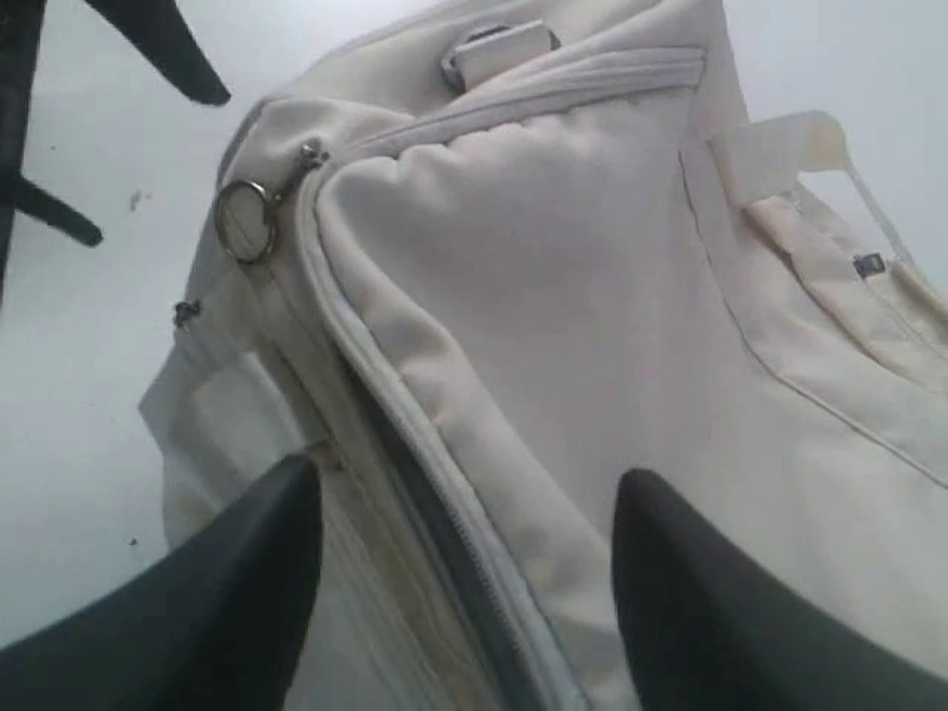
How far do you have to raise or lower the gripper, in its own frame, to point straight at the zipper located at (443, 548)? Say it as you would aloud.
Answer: down by two inches
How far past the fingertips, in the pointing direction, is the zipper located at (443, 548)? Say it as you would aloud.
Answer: two inches
